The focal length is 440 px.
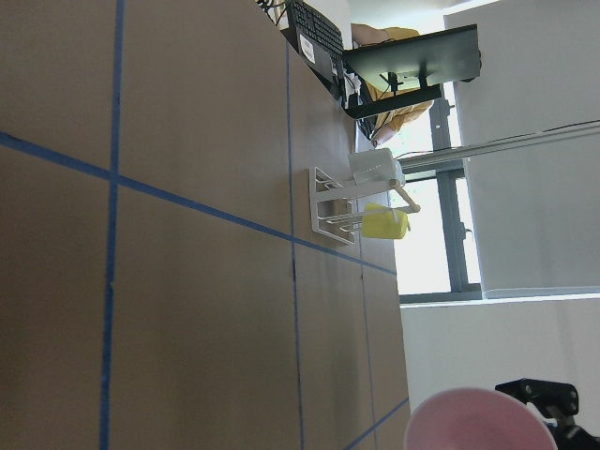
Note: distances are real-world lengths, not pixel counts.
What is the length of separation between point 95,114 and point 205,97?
18.3 cm

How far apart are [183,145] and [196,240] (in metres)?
0.12

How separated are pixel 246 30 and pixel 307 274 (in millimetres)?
418

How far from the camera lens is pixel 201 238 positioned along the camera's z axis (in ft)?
1.66

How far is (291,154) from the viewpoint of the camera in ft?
2.45

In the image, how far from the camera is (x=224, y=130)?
0.61 meters

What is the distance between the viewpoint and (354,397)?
658mm

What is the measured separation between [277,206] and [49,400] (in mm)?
403

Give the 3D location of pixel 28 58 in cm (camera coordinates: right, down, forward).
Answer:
(-24.8, -15.4, 39.5)

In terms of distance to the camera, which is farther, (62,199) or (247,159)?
(247,159)

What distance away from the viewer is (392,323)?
847mm

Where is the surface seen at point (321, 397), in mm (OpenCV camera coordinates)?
(28, 231, 590)

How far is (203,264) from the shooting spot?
19.52 inches

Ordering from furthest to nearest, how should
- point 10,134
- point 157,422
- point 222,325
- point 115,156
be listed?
point 222,325 → point 115,156 → point 157,422 → point 10,134

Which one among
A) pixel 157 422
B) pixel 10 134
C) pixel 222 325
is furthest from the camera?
pixel 222 325

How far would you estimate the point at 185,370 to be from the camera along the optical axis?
0.43 meters

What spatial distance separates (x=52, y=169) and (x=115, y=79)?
0.14 metres

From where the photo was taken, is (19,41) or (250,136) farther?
(250,136)

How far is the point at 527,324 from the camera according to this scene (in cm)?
148.3

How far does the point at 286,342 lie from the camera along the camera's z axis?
1.855 feet

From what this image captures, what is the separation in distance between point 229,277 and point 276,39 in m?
0.52

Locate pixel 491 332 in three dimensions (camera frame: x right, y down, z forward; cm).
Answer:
(67.5, 37.0, 153.8)

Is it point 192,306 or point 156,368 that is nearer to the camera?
point 156,368
